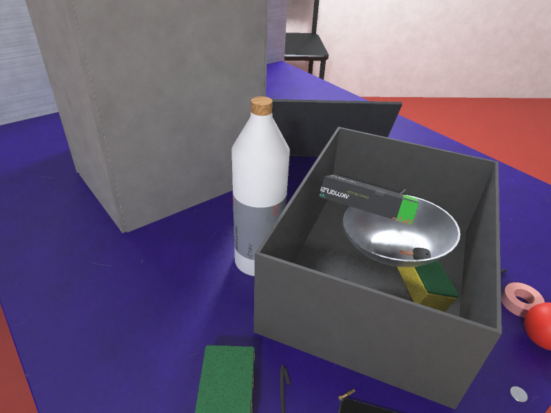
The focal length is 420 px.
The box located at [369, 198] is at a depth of 25.5 in.
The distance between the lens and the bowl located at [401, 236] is 28.5 in.
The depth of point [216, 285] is 28.5 in.
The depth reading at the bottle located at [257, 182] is 24.4 in.
